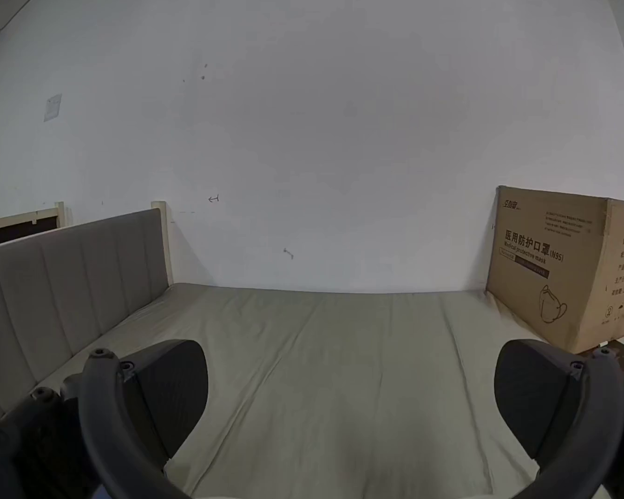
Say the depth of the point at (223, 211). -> 1099 mm
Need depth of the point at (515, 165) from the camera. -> 917 mm
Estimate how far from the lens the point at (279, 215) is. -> 1080 mm
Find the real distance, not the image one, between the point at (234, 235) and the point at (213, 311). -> 340 mm
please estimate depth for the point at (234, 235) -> 1121 mm
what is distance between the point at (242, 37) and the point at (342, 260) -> 1084 mm
